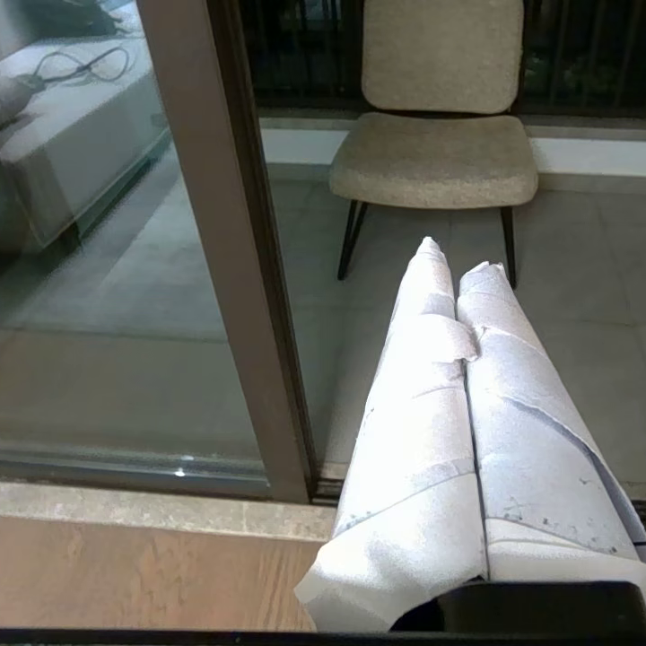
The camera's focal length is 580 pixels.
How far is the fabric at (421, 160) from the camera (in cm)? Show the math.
True size ≈ 61.6 cm
Endpoints: (335, 159), (534, 163)
Size in the image = √((534 − 335)² + (163 − 159)²) = 199 px
Distance = focal length × true size / size in the image = 580 × 61.6 / 199 = 179.5 cm
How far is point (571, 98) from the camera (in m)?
2.209
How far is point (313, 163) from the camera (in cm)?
235.9
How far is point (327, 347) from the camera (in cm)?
171.8
